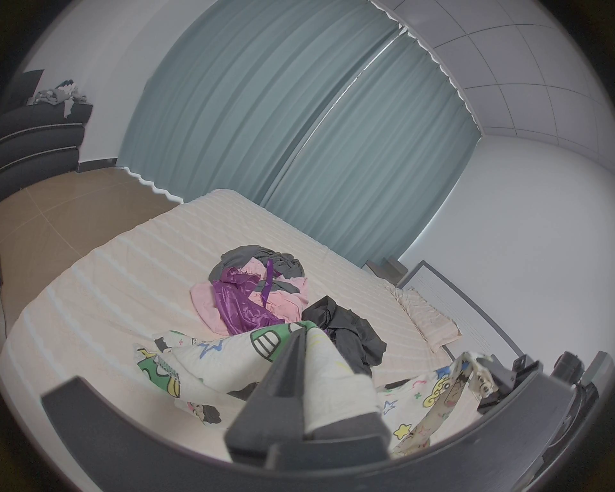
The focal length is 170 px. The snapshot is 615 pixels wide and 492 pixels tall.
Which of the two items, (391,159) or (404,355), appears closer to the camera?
(404,355)

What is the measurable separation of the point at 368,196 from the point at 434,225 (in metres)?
0.977

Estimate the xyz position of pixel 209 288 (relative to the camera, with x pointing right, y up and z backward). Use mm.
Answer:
(-213, -91, -323)

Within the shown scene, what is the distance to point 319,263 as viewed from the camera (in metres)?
0.943

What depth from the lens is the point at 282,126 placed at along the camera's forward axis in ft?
3.753

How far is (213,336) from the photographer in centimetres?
26.8

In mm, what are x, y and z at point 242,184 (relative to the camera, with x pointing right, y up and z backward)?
(-547, 526, -1312)

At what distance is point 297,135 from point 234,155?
0.546 metres

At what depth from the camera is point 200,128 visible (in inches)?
41.13

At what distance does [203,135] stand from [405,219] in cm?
216.4

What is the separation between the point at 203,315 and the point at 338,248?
1.565 metres

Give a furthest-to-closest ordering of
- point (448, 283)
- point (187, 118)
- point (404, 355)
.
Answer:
1. point (448, 283)
2. point (187, 118)
3. point (404, 355)

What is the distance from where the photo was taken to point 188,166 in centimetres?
117.4

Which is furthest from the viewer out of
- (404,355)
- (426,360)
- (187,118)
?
(187,118)

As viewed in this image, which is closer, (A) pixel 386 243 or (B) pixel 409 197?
(B) pixel 409 197

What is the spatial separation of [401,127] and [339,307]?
1722 mm

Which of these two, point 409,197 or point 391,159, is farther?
point 409,197

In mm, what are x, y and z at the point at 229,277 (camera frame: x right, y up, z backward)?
(-166, -68, -334)

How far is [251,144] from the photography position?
1.180 metres

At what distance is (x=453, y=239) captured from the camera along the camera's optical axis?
1.397 meters

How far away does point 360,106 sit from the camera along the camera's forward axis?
3.695 feet

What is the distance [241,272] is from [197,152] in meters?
1.386

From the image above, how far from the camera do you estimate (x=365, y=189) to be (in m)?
1.491
